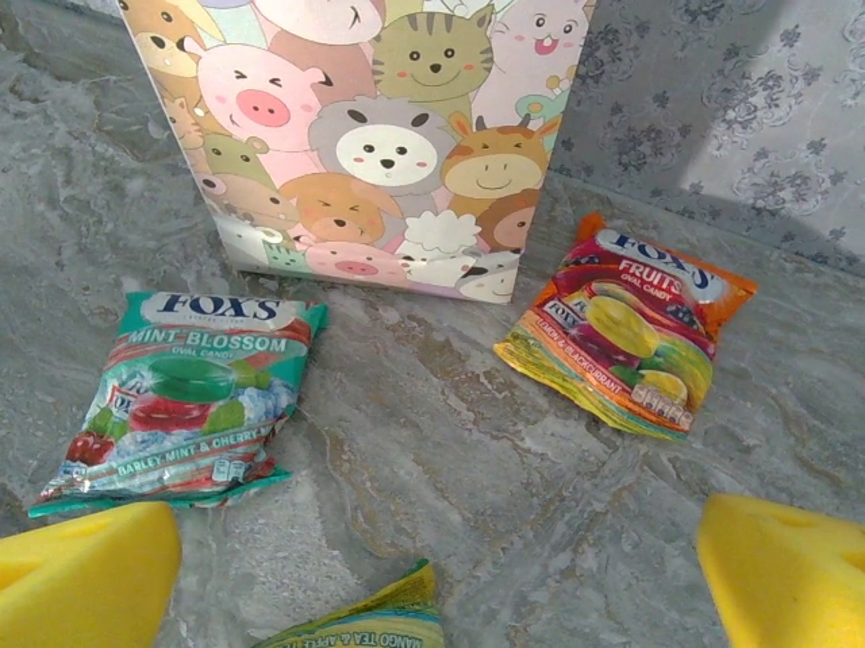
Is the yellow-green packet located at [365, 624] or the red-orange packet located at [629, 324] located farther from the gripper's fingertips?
The red-orange packet
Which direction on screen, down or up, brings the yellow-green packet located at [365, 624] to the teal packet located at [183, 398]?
Up
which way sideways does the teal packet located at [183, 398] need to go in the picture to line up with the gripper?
Right
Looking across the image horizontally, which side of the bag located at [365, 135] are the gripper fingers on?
Right
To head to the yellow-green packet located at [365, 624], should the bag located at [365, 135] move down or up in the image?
Down
